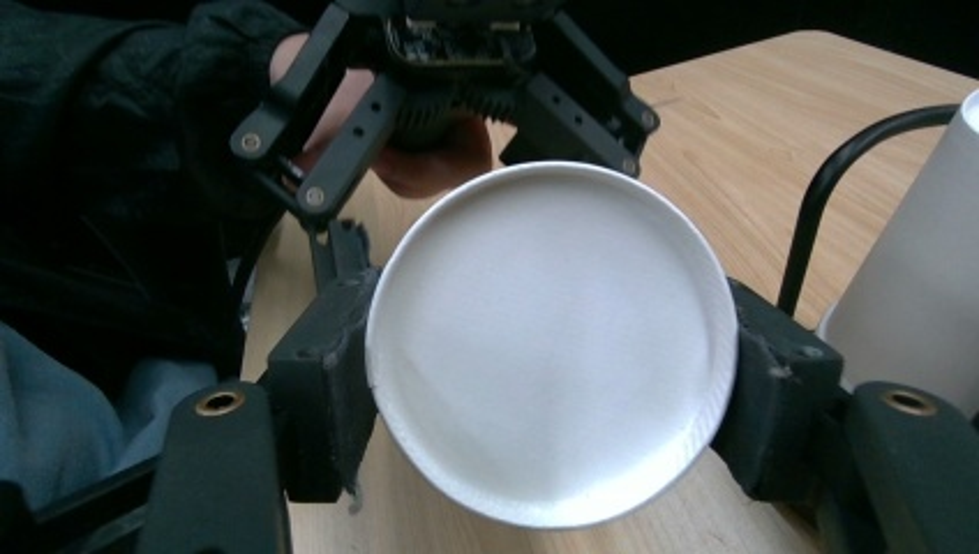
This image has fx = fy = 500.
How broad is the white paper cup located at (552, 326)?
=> Roughly 5.7 cm.
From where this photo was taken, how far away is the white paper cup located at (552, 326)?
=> Roughly 8.2 cm.
